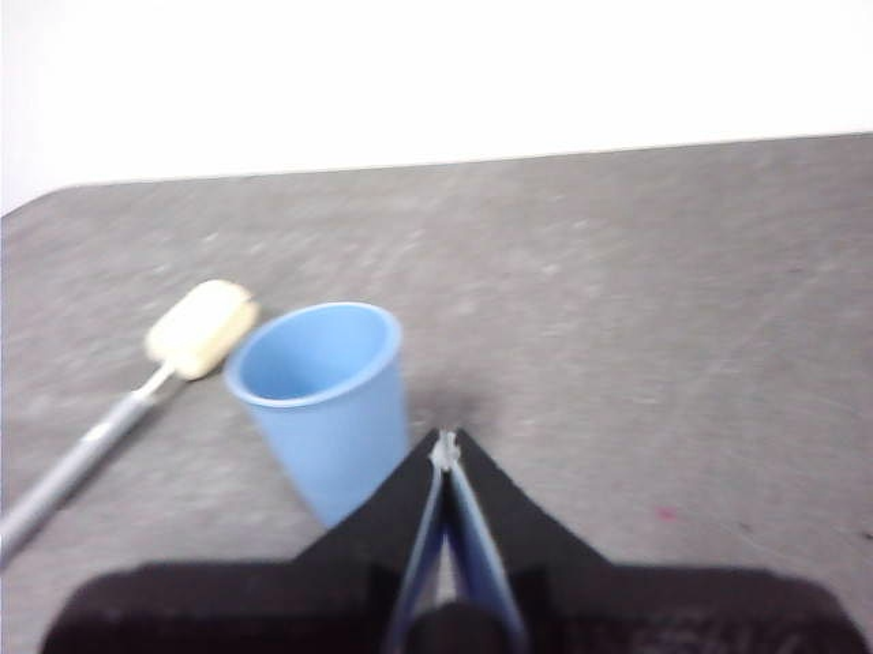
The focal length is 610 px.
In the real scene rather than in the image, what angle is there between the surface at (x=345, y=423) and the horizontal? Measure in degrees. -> 85°
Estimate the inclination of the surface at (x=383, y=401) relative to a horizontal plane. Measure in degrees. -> 86°
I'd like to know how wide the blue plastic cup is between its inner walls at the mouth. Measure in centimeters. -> 7.6 centimeters
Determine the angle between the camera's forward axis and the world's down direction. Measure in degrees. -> 56°
